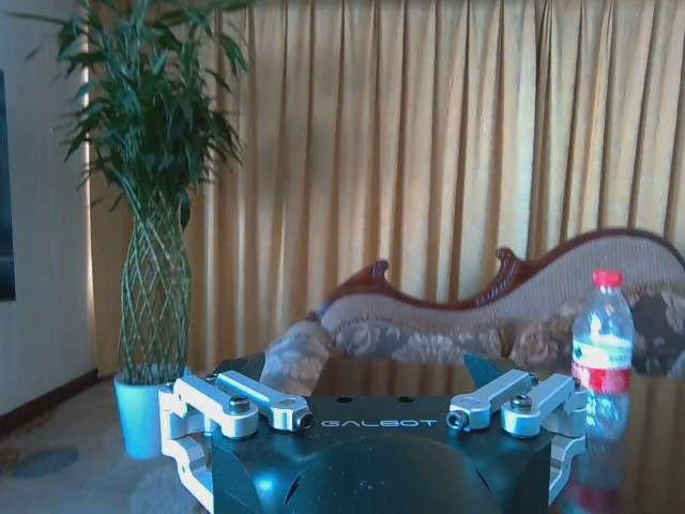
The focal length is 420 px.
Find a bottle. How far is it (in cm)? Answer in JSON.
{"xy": [603, 329], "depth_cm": 51.6}
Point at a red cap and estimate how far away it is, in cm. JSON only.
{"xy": [603, 277], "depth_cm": 52.6}
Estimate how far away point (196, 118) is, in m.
1.792
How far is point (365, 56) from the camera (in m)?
2.380
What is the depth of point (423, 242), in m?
2.434
